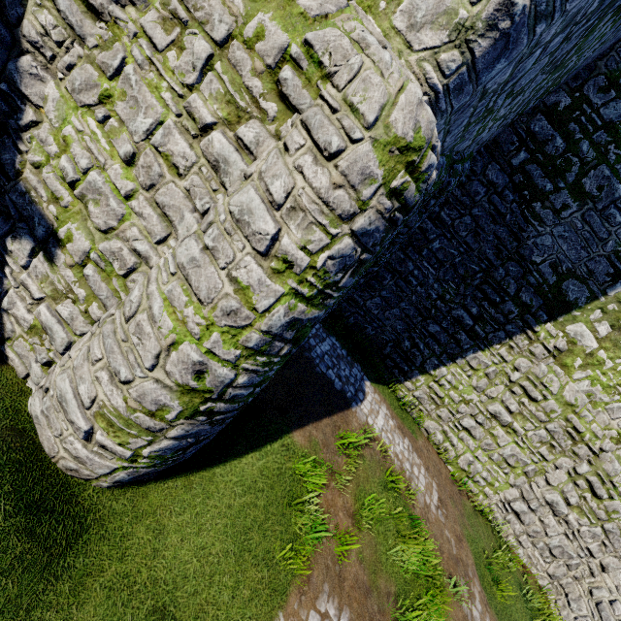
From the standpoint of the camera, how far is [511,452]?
11.1 meters

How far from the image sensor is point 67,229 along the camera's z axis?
3.69 m

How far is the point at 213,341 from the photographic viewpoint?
10.4ft

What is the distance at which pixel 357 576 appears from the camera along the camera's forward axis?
5.92 metres

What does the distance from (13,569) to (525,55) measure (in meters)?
7.80

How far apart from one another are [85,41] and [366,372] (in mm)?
9701

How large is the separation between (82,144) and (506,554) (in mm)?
15326

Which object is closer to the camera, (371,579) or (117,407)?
(117,407)

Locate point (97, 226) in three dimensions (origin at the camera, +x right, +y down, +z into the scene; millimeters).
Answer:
(-2473, -975, 3605)

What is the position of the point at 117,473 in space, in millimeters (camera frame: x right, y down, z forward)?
(-2441, 2072, 3936)

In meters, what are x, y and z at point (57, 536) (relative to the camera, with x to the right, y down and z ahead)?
(-2.87, 2.56, 3.52)

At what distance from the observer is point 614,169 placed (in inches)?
351

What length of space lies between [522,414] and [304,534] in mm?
9297

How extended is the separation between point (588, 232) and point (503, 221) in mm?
2379

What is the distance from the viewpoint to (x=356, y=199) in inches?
113

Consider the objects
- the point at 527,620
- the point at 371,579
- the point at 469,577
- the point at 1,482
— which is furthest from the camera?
the point at 527,620

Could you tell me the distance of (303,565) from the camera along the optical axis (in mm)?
4941

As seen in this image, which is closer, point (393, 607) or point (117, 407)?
point (117, 407)

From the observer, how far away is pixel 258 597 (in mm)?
4445

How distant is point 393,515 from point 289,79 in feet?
28.2

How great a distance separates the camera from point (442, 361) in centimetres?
1105

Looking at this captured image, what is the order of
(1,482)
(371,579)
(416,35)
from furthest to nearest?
(371,579) → (1,482) → (416,35)

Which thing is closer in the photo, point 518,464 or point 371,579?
point 371,579
